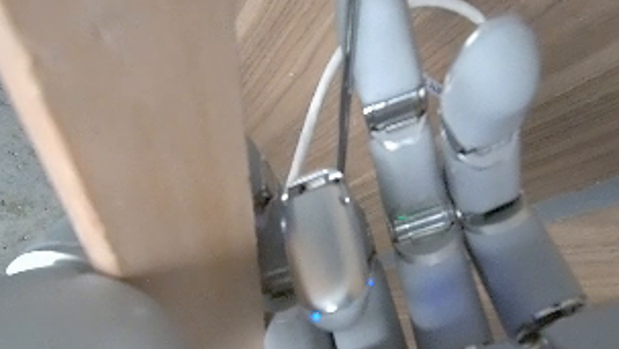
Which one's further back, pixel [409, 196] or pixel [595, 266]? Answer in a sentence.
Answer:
Between pixel [409, 196] and pixel [595, 266], the one lying at greater depth is pixel [595, 266].
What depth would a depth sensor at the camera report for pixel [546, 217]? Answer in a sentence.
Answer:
Relative to the camera, pixel [546, 217] sits at a depth of 348 mm.
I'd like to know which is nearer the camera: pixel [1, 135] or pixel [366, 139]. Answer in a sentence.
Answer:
Comparing pixel [1, 135] with pixel [366, 139], the nearer to the camera is pixel [366, 139].
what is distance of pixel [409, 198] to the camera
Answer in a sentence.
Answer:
From the lens, pixel [409, 198] is about 108 mm away.
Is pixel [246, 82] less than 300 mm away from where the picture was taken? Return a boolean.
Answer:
False
